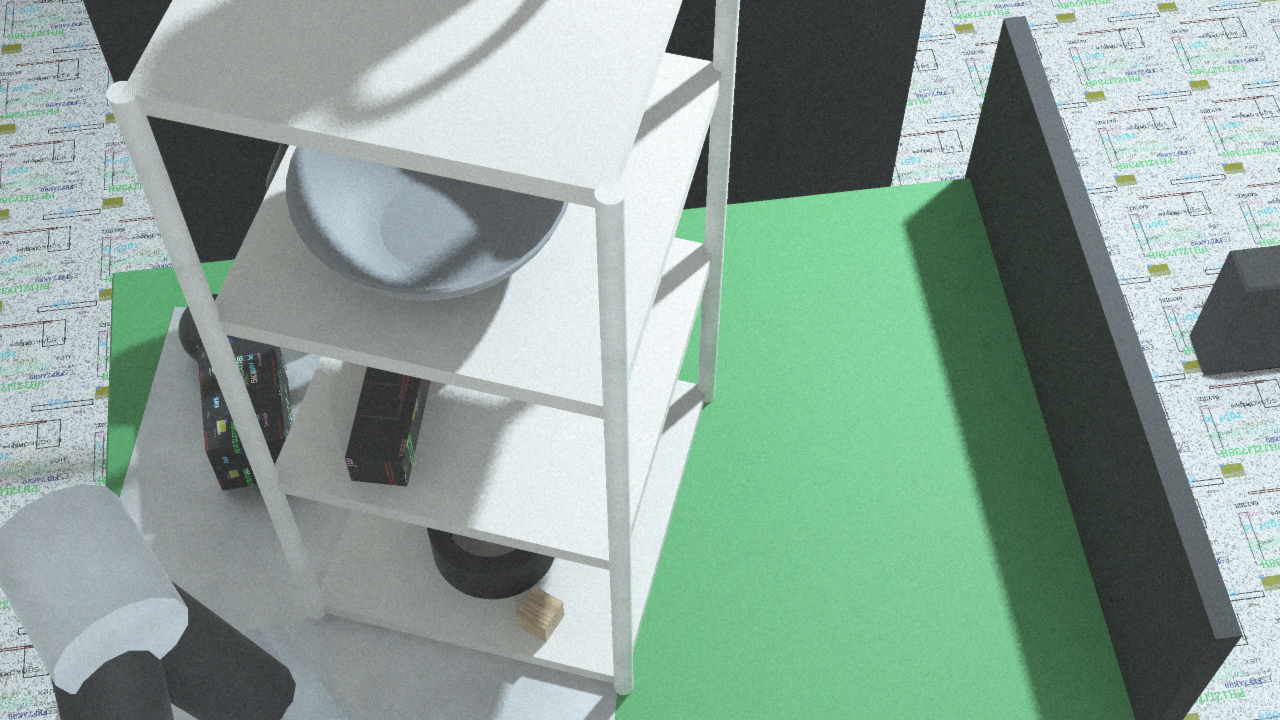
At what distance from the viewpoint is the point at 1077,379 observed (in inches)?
58.06

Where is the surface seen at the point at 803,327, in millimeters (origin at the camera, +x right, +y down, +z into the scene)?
(154, -31, 1639)

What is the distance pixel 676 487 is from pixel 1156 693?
17.06 inches

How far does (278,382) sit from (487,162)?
0.675m

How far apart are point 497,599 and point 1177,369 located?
1441mm

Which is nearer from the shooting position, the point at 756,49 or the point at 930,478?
the point at 930,478

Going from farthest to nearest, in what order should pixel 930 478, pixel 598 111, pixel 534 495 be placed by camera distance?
pixel 930 478, pixel 534 495, pixel 598 111

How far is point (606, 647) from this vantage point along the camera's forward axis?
4.745 ft

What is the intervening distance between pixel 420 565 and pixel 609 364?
0.532m

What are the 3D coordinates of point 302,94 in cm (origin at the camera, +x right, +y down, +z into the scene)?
(-18.0, -14.1, 92.7)

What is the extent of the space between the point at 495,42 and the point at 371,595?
0.661 meters

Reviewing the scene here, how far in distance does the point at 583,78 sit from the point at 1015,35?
73.2 cm

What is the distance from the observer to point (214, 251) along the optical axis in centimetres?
209.7

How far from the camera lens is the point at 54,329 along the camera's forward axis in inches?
102.84

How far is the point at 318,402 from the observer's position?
1.325 m

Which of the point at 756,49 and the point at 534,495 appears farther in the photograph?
the point at 756,49

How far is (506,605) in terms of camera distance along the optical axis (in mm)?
1467

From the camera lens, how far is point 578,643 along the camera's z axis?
4.752 ft

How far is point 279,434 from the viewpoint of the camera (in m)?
1.493

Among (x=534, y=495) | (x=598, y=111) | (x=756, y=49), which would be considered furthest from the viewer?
(x=756, y=49)

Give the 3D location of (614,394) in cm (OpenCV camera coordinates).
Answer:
(-1.5, 2.1, 104.1)

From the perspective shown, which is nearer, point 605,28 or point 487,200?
point 605,28

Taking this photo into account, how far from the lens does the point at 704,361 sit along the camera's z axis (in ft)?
5.039
